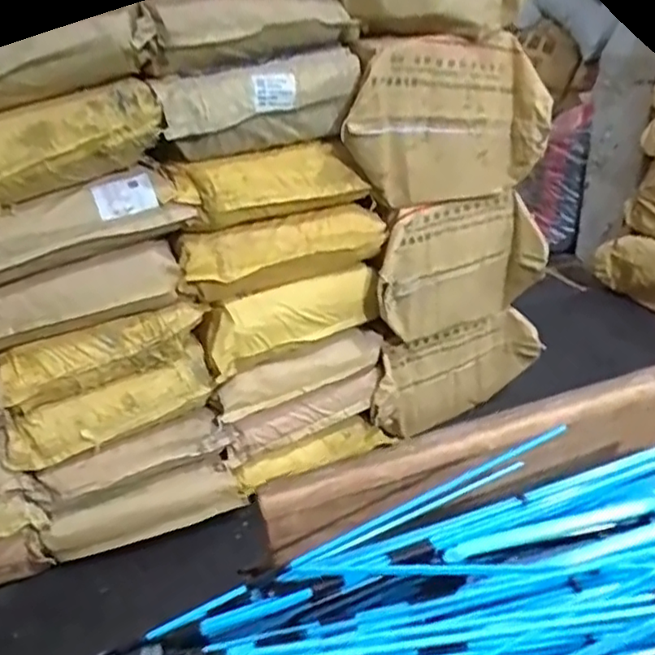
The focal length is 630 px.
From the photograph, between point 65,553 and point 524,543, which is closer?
point 524,543

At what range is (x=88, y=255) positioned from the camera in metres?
1.133

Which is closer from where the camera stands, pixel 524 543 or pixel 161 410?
pixel 524 543

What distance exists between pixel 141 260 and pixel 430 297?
0.617 m

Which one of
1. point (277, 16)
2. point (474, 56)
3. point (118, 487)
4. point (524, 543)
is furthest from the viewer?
point (118, 487)

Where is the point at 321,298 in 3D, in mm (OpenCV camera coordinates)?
(-13, -61, 1330)

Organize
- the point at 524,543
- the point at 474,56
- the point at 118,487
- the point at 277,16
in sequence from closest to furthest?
the point at 524,543, the point at 277,16, the point at 474,56, the point at 118,487

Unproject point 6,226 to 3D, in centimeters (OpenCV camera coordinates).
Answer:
(-53.4, -16.8, 105.1)

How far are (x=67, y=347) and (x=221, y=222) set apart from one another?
0.367 m

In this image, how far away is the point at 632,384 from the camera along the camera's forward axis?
360mm

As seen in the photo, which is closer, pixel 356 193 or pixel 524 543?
pixel 524 543

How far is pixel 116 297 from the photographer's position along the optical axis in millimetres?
1231

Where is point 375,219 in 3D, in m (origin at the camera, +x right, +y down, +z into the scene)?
(0.100, -0.224, 1.303)

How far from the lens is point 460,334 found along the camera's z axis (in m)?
1.508

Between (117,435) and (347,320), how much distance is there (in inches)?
20.93

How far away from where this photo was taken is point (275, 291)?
131.1cm

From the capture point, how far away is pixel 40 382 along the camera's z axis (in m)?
1.180

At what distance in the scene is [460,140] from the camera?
1242 mm

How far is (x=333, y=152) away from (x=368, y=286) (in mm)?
290

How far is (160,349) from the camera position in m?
1.241

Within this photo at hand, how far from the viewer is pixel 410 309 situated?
1392 millimetres

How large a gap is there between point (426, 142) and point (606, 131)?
1152 mm

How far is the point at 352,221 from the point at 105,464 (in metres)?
0.700
